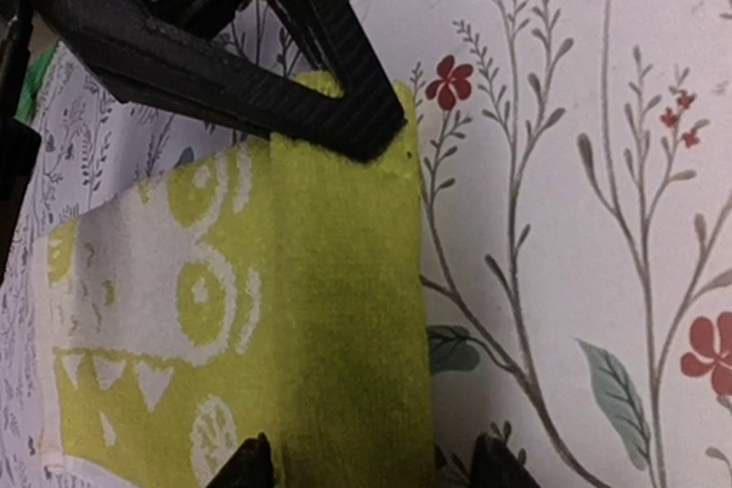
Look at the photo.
Query: The towel at (237, 299): left or right of the hand?
Result: Left.
Query: What is the depth gap between the gripper fingertips and the towel at (237, 299), along the approach direction only? (in meters)
Result: Roughly 0.046 m.
